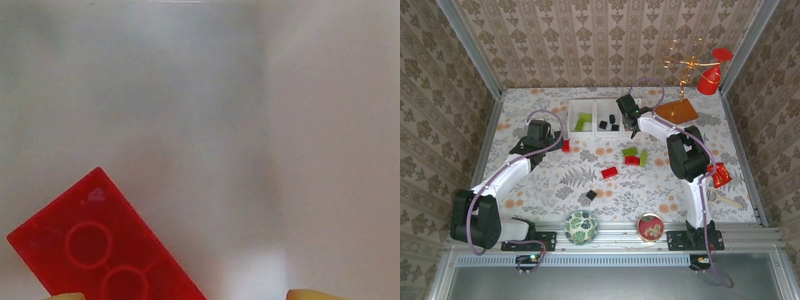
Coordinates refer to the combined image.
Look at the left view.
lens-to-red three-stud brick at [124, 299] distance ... 12.1 centimeters
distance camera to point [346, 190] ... 11.6 centimeters
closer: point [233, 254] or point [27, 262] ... point [27, 262]
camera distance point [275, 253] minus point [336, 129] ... 3.7 centimeters
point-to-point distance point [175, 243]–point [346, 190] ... 6.1 centimeters
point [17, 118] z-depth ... 14.5 centimeters
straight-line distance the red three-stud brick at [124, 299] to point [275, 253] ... 5.9 centimeters
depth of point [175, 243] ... 14.9 centimeters
